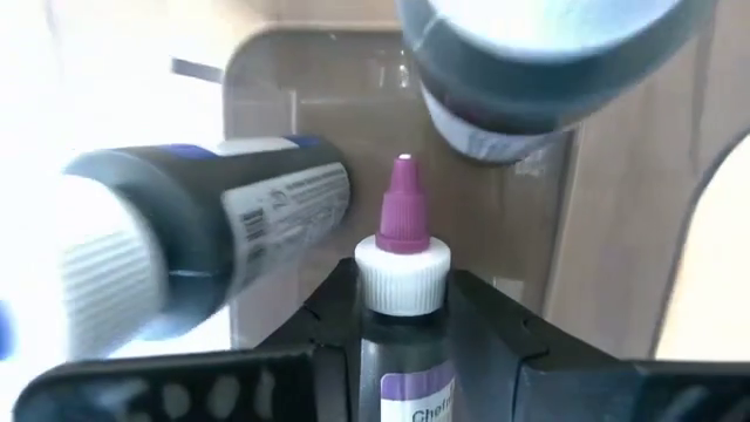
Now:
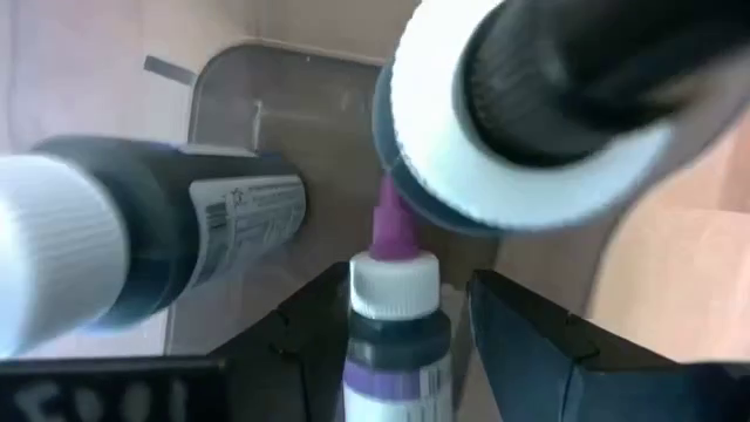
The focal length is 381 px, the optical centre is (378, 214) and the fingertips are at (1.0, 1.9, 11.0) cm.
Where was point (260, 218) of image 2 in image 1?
[301, 216]
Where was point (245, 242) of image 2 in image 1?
[285, 244]
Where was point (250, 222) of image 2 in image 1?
[290, 221]
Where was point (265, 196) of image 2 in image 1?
[304, 191]
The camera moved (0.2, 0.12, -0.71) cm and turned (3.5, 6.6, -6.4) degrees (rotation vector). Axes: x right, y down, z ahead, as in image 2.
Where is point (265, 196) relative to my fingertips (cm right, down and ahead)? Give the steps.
In image 1: (304, 191)
Lens distortion: small
Without the rotation = (304, 191) rotated by (-3.5, -6.6, 6.4) degrees = (259, 203)
Shift in y = 203 - 196 = 7 px, too small to triangulate
Estimated depth ≈ 11.0 cm
Right of the camera = (x - centre x) * depth / focal length = (265 - 378) * 11.0 / 381 = -3.3 cm
Down from the camera = (y - centre y) * depth / focal length = (196 - 214) * 11.0 / 381 = -0.5 cm
Offset = (right, down, depth) - fingertips = (-3.3, -0.5, 11.0) - (1.0, 1.9, 11.0) = (-4.3, -2.4, 0.0) cm
If I closed now, would that point be between the fingertips? no
